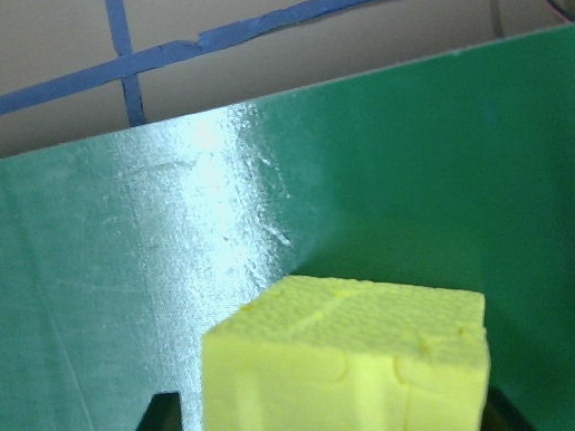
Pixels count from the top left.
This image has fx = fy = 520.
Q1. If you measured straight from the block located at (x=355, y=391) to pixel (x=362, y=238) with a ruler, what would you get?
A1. 2.2 inches

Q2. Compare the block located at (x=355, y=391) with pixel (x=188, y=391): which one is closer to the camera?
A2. the block located at (x=355, y=391)

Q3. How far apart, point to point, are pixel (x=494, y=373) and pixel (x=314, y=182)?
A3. 3.0 inches

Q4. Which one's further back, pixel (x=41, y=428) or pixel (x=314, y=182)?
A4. pixel (x=41, y=428)

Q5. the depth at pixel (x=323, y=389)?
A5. 4.4 inches

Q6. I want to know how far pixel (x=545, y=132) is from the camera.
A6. 5.3 inches

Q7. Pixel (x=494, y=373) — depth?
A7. 5.8 inches

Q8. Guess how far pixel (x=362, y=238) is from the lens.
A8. 6.1 inches

